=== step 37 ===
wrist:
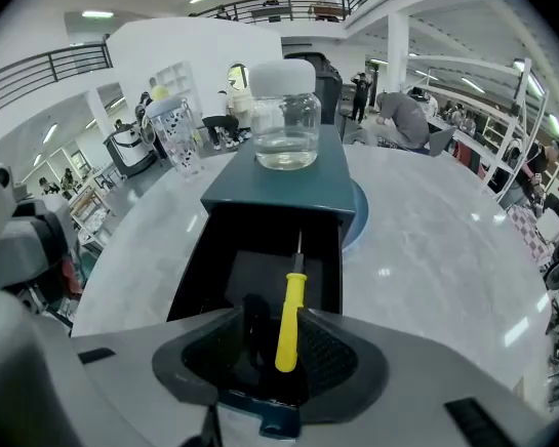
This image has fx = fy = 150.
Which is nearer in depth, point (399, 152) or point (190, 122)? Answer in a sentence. It's point (190, 122).
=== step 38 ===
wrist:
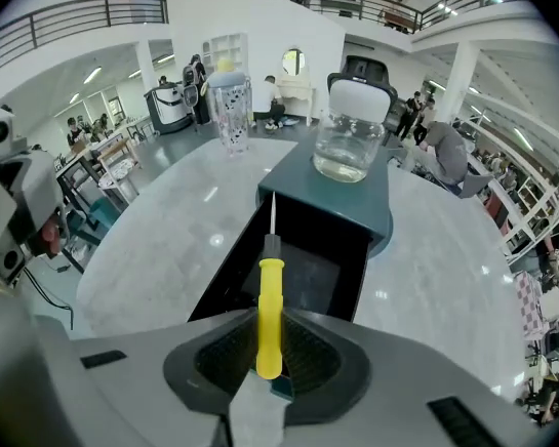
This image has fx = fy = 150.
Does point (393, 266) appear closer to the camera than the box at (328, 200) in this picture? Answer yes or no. no
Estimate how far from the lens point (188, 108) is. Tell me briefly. 2.760 m, roughly.
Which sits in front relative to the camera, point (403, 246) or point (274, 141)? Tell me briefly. Point (403, 246).
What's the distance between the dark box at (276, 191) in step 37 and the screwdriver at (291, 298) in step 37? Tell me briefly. Roughly 0.101 m.
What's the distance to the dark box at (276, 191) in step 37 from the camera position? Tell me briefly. Depth: 0.150 m.
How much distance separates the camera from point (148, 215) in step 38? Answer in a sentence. The depth is 0.270 m.
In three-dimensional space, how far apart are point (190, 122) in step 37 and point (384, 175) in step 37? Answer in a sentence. I get 0.489 m.
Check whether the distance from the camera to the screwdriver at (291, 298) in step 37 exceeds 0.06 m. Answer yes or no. yes
